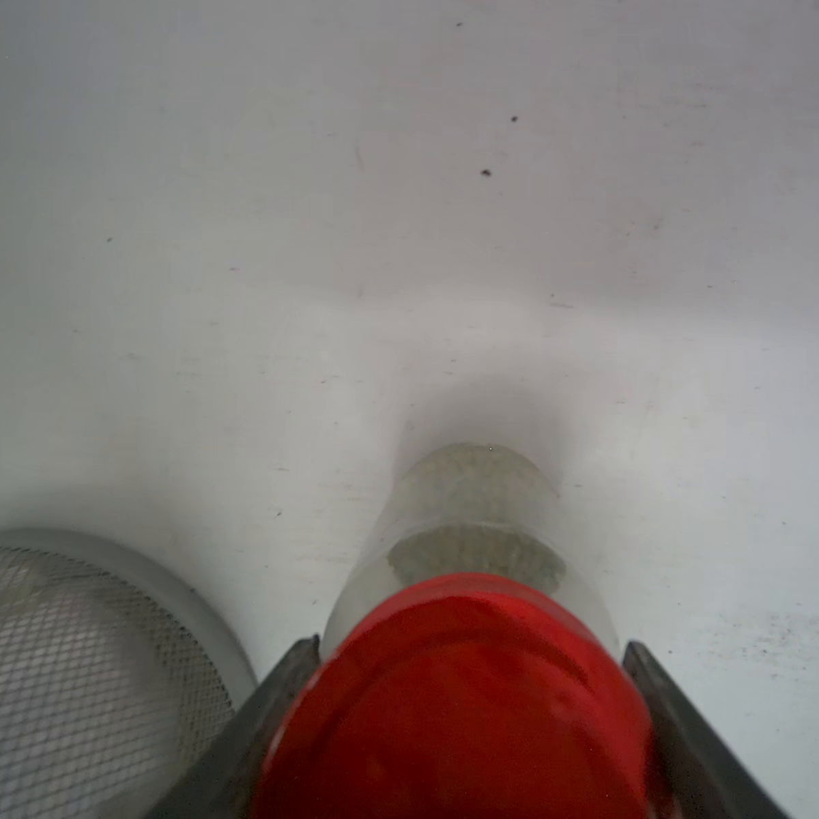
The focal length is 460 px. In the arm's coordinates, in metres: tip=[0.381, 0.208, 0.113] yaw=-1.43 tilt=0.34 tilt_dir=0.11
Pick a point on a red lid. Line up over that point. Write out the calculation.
Red lid: at (471, 709)
Going straight down, the gripper lands at: (468, 500)
Gap right in the picture ≈ -0.001 m
Gap up in the picture ≈ 0.016 m, after correcting for the viewing angle (in raw pixels, the point is below the landing spot)
Picture right, in the arm's axes = (cos(yaw), sin(yaw)) = (cos(-1.43), sin(-1.43)) = (0.140, -0.990)
Picture up, in the arm's axes = (-sin(yaw), cos(yaw)) = (0.990, 0.140)
Move = gap right * picture right + gap up * picture up = -0.001 * (0.140, -0.990) + 0.016 * (0.990, 0.140) = (0.016, 0.003) m
Target = tip + move = (0.381, 0.208) + (0.016, 0.003) = (0.397, 0.211) m
Length of the move = sqrt(0.016^2 + 0.003^2) = 0.016 m
Lined up before the move (within 0.02 m)? 0.016 < 0.02, so yes
